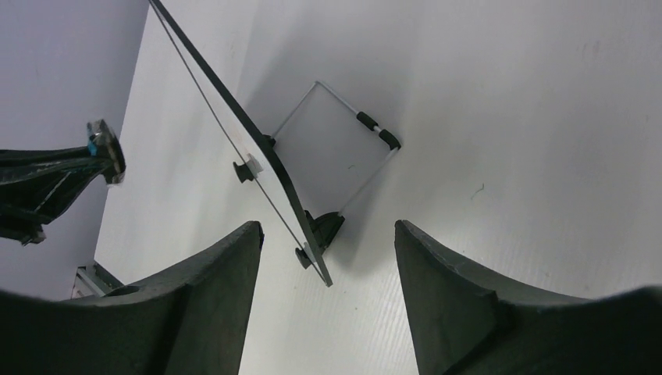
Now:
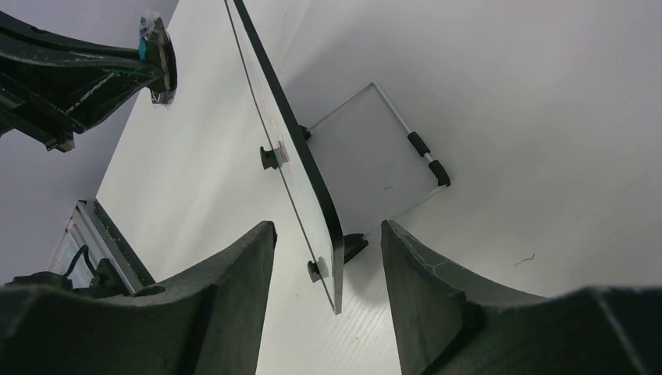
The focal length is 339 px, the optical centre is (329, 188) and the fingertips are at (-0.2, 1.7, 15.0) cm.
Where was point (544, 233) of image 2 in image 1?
[486, 163]
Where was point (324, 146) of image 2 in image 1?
[288, 147]
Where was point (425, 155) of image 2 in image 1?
[374, 129]
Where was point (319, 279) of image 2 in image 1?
[310, 263]
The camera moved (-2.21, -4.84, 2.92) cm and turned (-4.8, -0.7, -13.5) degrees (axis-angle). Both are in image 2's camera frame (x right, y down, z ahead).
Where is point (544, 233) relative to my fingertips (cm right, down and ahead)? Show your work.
Same point in image 1: (486, 163)
Lens distortion: small
Without the rotation = (486, 163) rotated by (4.8, 0.7, 13.5) degrees = (497, 173)
Disparity in y = 173 − 233 = -60 px
Pixels from centre = 173 − 188 = -15 px
Depth = (focal length × move down − pixels from centre × move ahead) / disparity = (339 × (-4.84) − (-15) × 2.92) / (-60) = (-1640.76 − (-43.8)) / (-60) = -1596.96 / (-60) = 26.6 cm
Right of the camera ≈ 17.1 cm
Down from the camera ≈ 3.5 cm
Offset = (right, down, depth) − fingertips = (17.1, 3.5, 26.6) − (-0.2, 1.7, 15.0) = (17.3, 1.8, 11.6) cm
Is that point where the fingertips would close? no
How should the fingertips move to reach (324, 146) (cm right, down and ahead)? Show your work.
Same point in image 1: (288, 147)
Lens distortion: small
Without the rotation = (288, 147) rotated by (4.8, 0.7, 13.5) degrees = (306, 110)
Disparity in y = 110 − 146 = -36 px
Pixels from centre = 110 − 188 = -78 px
Depth = (focal length × move down − pixels from centre × move ahead) / disparity = (339 × (-4.84) − (-78) × 2.92) / (-36) = (-1640.76 − (-227.76)) / (-36) = -1413 / (-36) = 39.2 cm
Right of the camera = (x − centre x) × depth / focal length = (324 − 329) × 39.2 / 339 = -0.6 cm
Down from the camera = (y − centre y) × depth / focal length = (146 − 188) × 39.2 / 339 = -4.9 cm
Offset = (right, down, depth) − fingertips = (-0.6, -4.9, 39.2) − (-0.2, 1.7, 15.0) = (-0.4, -6.6, 24.2) cm
Is that point where the fingertips would close? no
